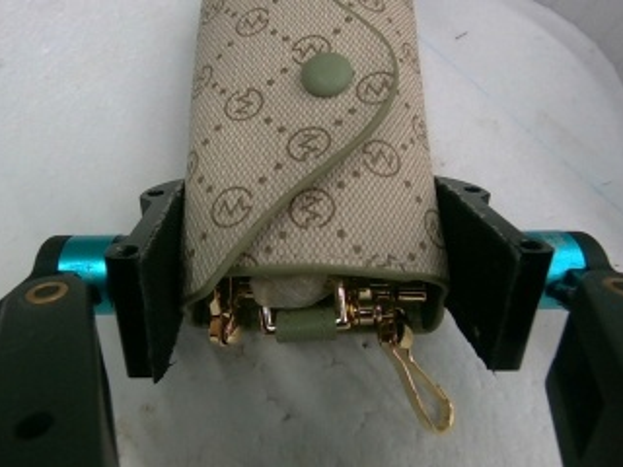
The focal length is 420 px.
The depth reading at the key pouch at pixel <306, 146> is 8.1 cm.
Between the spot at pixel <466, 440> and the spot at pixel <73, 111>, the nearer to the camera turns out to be the spot at pixel <466, 440>.
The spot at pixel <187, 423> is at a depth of 9.2 cm.
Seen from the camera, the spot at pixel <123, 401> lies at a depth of 9.3 cm.
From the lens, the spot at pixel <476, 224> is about 8.1 cm away.
